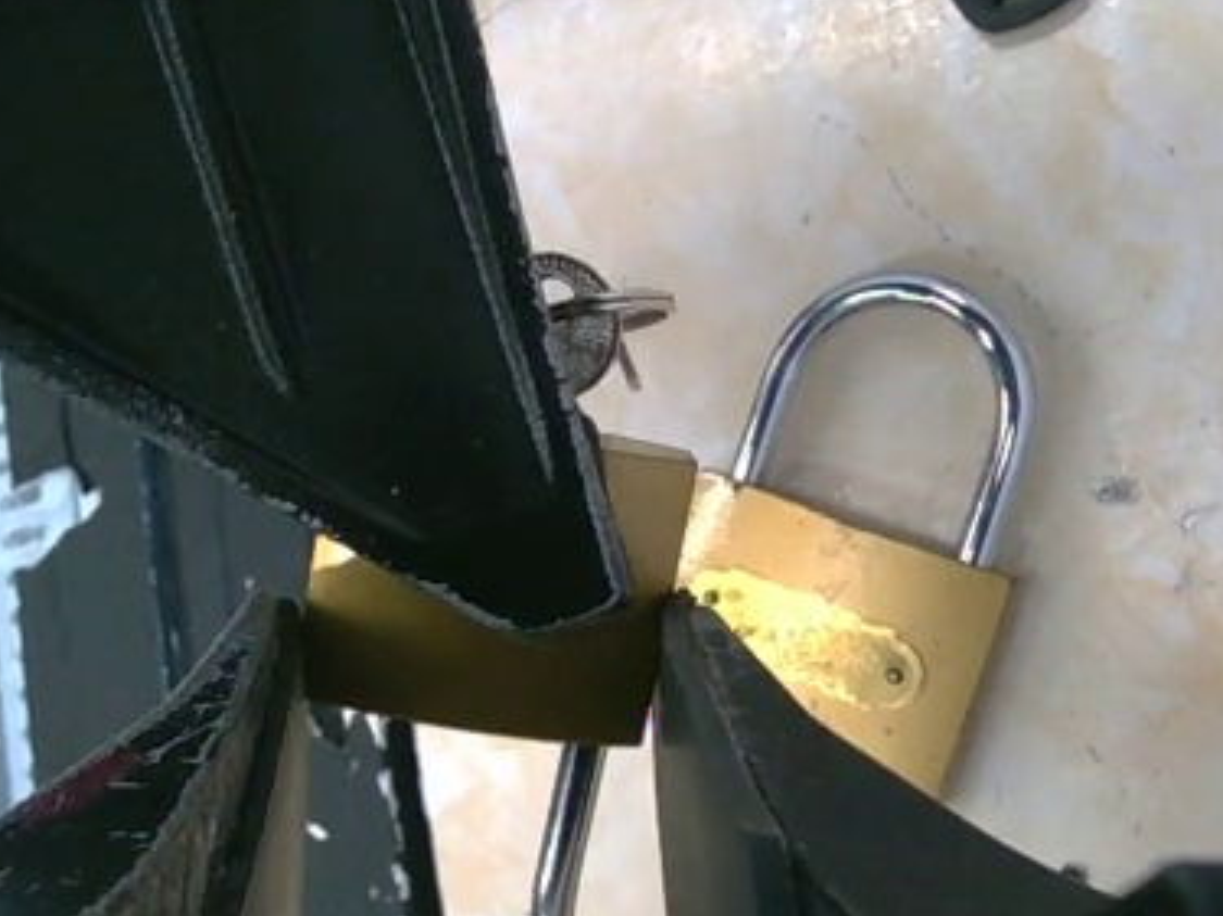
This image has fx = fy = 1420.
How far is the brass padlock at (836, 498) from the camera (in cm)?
28.3
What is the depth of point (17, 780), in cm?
39.0
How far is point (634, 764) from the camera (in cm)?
30.7
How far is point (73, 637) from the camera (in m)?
0.38
